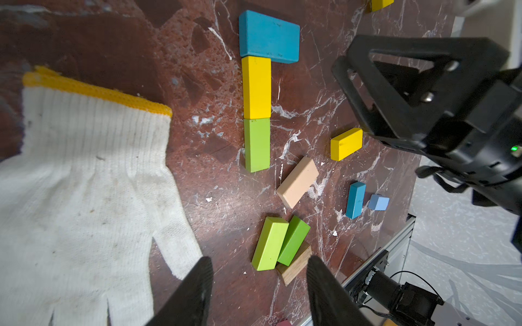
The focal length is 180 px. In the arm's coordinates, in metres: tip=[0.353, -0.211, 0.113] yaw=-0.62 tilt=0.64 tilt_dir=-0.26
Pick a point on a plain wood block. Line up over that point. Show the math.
Plain wood block: at (296, 185)
Where the gripper would land: (200, 196)
Offset right in the picture: about 0.114 m
Offset up in the picture: about -0.010 m, after correcting for the viewing angle (in raw pixels, the point is above the landing spot)
Picture right, in the arm's axes = (cos(yaw), sin(yaw)) = (cos(-0.62), sin(-0.62)) = (0.814, -0.581)
Picture up, in the arm's axes = (-sin(yaw), cos(yaw)) = (0.581, 0.814)
Move = offset right * picture right + offset up * picture up = 0.114 * (0.814, -0.581) + (-0.010) * (0.581, 0.814) = (0.087, -0.074) m
Goal = tip + move = (0.353, -0.211) + (0.087, -0.074) = (0.440, -0.285) m
Distance to move = sqrt(0.087^2 + (-0.074)^2) = 0.114 m
Lined up before moving (within 0.02 m)? 0.114 >= 0.02, so no
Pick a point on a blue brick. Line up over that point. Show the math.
Blue brick: at (356, 194)
Where the gripper would land: (200, 196)
Offset right in the picture: about 0.267 m
Offset up in the picture: about -0.060 m
Picture right, in the arm's axes = (cos(yaw), sin(yaw)) = (cos(-0.62), sin(-0.62)) = (0.814, -0.581)
Picture up, in the arm's axes = (-sin(yaw), cos(yaw)) = (0.581, 0.814)
Move = offset right * picture right + offset up * picture up = 0.267 * (0.814, -0.581) + (-0.060) * (0.581, 0.814) = (0.182, -0.204) m
Goal = tip + move = (0.353, -0.211) + (0.182, -0.204) = (0.535, -0.415) m
Distance to move = sqrt(0.182^2 + (-0.204)^2) = 0.273 m
Lined up before moving (within 0.02 m)? 0.273 >= 0.02, so no
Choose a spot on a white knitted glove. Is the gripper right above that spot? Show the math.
White knitted glove: at (89, 196)
Where the gripper would land: (200, 196)
Offset right in the picture: about -0.074 m
Offset up in the picture: about 0.022 m
Picture right, in the arm's axes = (cos(yaw), sin(yaw)) = (cos(-0.62), sin(-0.62)) = (0.814, -0.581)
Picture up, in the arm's axes = (-sin(yaw), cos(yaw)) = (0.581, 0.814)
Move = offset right * picture right + offset up * picture up = -0.074 * (0.814, -0.581) + 0.022 * (0.581, 0.814) = (-0.047, 0.061) m
Goal = tip + move = (0.353, -0.211) + (-0.047, 0.061) = (0.306, -0.150) m
Distance to move = sqrt((-0.047)^2 + 0.061^2) = 0.077 m
Lined up (within 0.02 m)? 0.077 >= 0.02, so no
